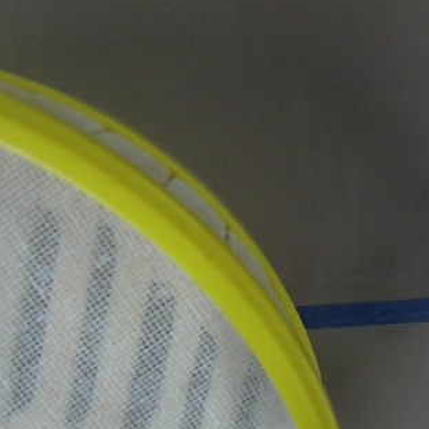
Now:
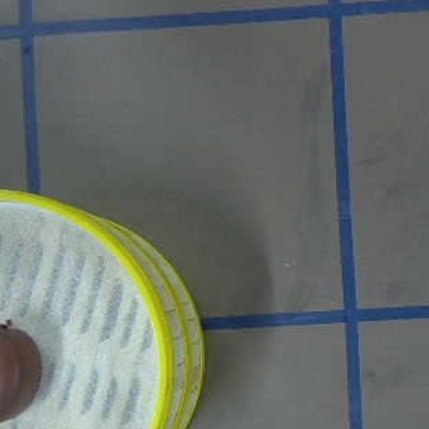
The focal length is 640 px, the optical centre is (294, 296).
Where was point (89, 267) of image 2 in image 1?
[73, 258]
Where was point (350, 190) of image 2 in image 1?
out of view
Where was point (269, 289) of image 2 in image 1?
[407, 256]
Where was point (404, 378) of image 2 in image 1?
out of view
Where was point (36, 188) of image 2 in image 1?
out of view
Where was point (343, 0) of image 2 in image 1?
out of view
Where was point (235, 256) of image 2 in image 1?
[348, 192]
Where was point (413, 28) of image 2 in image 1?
out of view
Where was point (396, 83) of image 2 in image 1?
out of view
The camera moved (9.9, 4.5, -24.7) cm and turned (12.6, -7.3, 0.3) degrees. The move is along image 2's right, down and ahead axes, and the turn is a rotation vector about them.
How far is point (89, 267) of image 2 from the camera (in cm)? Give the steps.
Match in image 1: (73, 258)
Lens distortion: small
Corrected for the turn = (73, 258) rotated by (-12.6, 7.3, -0.3) degrees = (159, 400)
Disparity in y = 400 - 267 = 133 px
Pixels from centre = 400 - 296 = 104 px
Depth = (focal length * move down - pixels from centre * move ahead) / disparity = (640 * 4.5 - 104 * (-24.7)) / 133 = (2880 - (-2568.8)) / 133 = 5448.8 / 133 = 41.0 cm
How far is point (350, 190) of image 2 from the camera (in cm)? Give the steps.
Match in image 1: out of view, so can't triangulate
Depth ~ 49.5 cm
